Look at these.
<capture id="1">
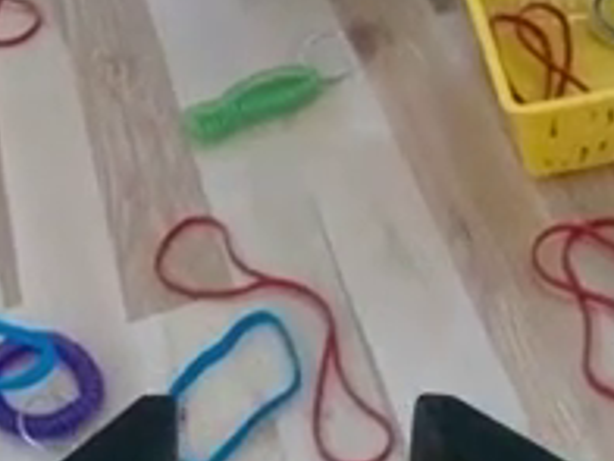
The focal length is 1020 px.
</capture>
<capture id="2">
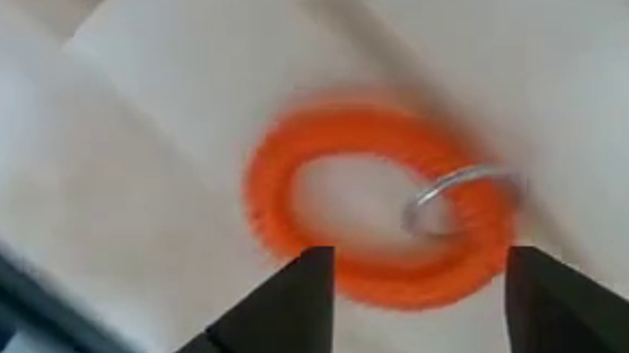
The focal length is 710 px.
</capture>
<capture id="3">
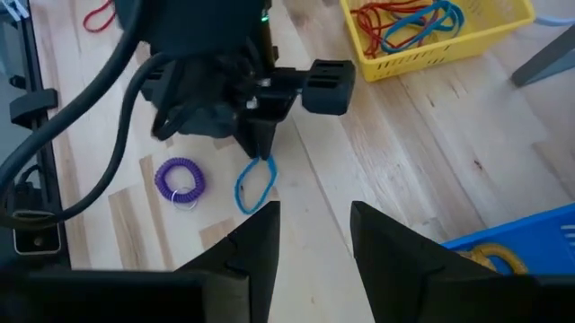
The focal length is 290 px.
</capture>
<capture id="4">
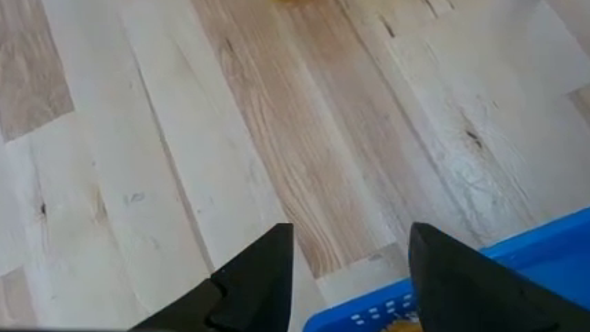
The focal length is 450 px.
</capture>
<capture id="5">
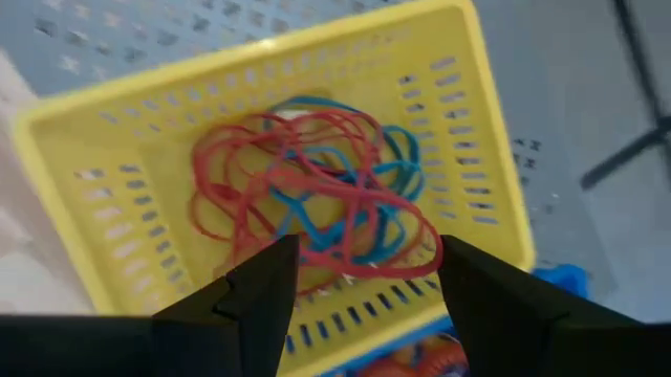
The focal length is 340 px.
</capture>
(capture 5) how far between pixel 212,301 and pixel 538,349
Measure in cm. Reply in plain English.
Estimated: 6.0 centimetres.
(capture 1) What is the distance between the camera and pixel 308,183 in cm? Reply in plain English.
45.3 centimetres or so.
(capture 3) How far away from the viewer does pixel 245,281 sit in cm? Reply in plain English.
Maybe 5.6 centimetres.
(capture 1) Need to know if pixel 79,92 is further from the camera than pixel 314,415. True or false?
True.
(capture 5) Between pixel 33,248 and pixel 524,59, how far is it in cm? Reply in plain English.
About 50.1 centimetres, straight-line.
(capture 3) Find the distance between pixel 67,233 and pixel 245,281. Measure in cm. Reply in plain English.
That's roughly 35.1 centimetres.
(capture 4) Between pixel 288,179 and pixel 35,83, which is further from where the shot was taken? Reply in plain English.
The farther one is pixel 35,83.
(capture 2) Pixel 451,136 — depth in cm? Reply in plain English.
It's 14.0 centimetres away.
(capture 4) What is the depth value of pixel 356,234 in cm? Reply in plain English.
Roughly 21.9 centimetres from the viewpoint.
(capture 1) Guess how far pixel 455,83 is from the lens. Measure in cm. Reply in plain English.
47.6 centimetres.
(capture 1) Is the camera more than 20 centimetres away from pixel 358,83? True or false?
True.
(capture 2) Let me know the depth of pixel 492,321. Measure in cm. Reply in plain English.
The camera is 16.6 centimetres from pixel 492,321.
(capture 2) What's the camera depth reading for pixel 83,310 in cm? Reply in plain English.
About 18.2 centimetres.
